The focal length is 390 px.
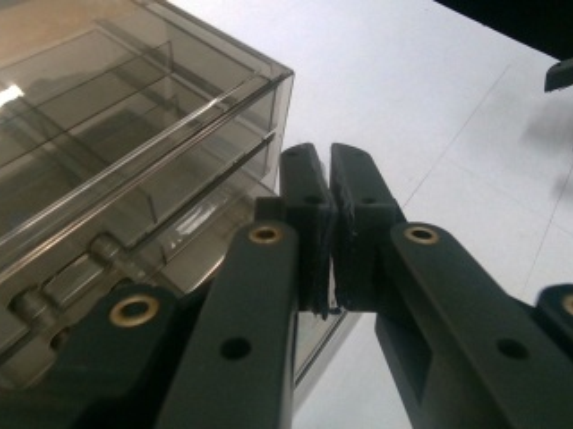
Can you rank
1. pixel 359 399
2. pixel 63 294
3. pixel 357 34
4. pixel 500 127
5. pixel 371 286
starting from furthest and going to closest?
1. pixel 357 34
2. pixel 500 127
3. pixel 359 399
4. pixel 63 294
5. pixel 371 286

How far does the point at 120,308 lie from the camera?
0.210 ft

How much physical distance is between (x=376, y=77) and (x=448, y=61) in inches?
3.72

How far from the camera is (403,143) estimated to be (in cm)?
30.7

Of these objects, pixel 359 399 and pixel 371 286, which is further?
pixel 359 399

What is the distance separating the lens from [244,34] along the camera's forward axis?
1.186ft

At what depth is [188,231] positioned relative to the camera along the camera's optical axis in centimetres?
17.9

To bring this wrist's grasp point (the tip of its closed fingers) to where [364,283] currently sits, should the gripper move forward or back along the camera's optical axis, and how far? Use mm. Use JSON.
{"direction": "back", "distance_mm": 18}

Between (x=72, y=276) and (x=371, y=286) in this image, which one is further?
(x=72, y=276)

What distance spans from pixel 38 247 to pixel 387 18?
0.423 meters

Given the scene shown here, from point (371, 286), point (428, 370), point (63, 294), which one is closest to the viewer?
point (428, 370)

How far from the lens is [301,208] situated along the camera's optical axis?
8.7 cm

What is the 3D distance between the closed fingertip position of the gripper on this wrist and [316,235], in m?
0.022

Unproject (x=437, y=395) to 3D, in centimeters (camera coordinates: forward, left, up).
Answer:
(6.0, -2.4, -2.9)

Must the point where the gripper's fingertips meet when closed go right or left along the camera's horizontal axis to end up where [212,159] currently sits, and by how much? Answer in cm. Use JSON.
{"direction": "left", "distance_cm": 3.8}

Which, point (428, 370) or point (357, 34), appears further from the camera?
point (357, 34)

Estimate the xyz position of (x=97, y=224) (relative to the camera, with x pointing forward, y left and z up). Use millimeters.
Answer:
(125, 60, -3)

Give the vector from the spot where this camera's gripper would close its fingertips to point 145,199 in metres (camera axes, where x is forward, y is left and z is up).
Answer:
(0.032, 0.057, 0.001)

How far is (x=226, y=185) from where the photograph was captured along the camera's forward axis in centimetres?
18.6

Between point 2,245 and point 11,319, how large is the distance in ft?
0.082

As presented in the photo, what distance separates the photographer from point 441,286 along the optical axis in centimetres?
6.4

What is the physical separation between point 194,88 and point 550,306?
7.52 inches

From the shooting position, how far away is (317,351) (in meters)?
0.203

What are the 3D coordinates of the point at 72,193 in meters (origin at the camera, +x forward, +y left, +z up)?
(0.120, 0.066, 0.006)

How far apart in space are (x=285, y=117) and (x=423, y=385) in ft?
0.489

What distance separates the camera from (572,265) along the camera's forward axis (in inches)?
10.30

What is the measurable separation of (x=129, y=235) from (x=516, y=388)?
12.8 centimetres
